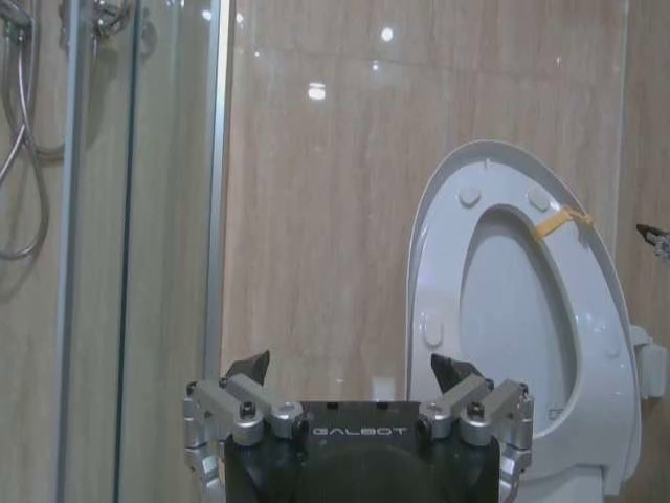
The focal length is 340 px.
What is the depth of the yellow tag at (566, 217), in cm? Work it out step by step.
True span ~ 9.0 cm
Edge pixels: (536, 226), (585, 213)
Apparent span = sqrt((585 - 536)**2 + (226 - 213)**2) = 51 px
Distance from the camera = focal length * true span / apparent span = 340 * 9.0 / 51 = 60.0 cm
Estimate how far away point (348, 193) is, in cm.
86.9
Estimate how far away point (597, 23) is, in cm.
92.5
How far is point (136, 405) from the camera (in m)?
0.52
